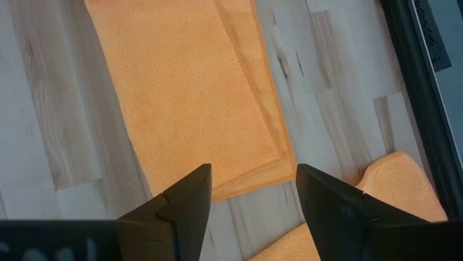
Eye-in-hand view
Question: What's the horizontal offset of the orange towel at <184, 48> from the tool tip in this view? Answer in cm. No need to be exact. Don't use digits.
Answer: left: six centimetres

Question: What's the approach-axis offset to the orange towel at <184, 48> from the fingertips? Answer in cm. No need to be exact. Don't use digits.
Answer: seventeen centimetres

